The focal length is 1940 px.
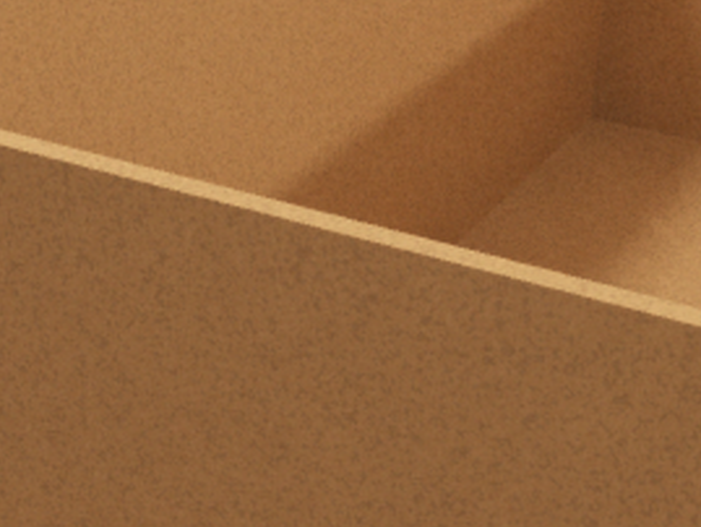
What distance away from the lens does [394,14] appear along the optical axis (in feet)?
2.351

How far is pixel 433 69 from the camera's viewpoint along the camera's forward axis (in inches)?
30.13

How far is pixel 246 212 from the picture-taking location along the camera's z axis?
1.147ft

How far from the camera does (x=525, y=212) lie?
870 millimetres

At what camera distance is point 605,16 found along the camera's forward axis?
0.951 m

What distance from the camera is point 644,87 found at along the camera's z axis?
95.6 centimetres

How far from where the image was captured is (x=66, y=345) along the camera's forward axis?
382mm

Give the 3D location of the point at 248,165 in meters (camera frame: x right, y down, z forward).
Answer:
(-0.033, -0.032, 0.637)

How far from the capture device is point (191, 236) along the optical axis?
1.172 feet

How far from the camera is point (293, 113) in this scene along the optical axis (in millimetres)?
658
